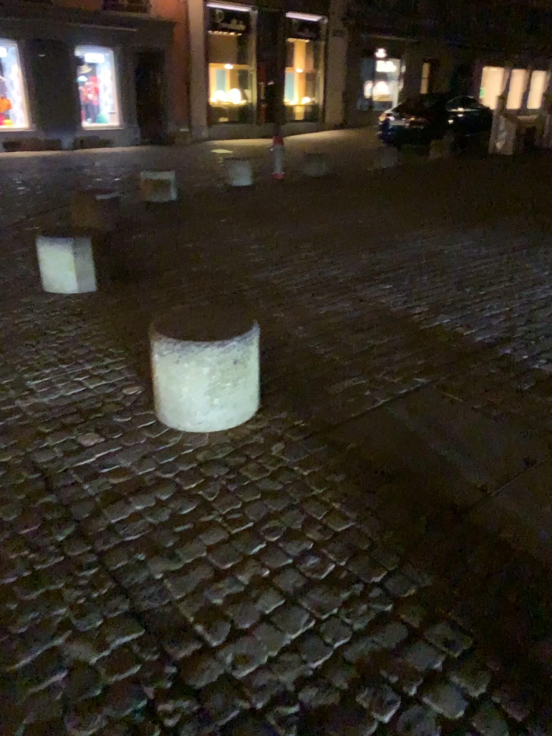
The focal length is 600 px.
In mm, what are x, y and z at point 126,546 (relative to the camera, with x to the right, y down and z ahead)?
(-483, 606, 1966)

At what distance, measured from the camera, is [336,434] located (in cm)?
260

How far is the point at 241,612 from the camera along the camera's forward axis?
1726 millimetres

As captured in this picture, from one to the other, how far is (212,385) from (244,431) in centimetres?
26

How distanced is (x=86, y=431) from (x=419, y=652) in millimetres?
1649

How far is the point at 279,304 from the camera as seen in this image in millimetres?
4102

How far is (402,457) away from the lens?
245 cm

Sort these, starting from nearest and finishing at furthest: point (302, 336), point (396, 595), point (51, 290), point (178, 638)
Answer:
point (178, 638) < point (396, 595) < point (302, 336) < point (51, 290)

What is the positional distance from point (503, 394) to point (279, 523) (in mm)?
1449

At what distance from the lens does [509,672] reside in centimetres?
154

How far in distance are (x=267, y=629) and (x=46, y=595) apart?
657mm

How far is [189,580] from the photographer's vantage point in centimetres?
183

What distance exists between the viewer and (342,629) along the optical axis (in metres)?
1.67

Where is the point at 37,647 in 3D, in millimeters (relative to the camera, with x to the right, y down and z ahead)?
(-628, 758, 1597)

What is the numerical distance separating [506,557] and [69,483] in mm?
1564

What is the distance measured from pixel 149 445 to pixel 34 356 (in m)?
1.22

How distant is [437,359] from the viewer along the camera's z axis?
3.30 metres

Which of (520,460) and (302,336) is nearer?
(520,460)

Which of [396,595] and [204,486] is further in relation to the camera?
[204,486]

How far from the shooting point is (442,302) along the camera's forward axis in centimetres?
418

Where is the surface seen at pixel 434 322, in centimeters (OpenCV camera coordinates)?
(101, -24, 382)

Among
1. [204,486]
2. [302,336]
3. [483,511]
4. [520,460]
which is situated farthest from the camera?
[302,336]
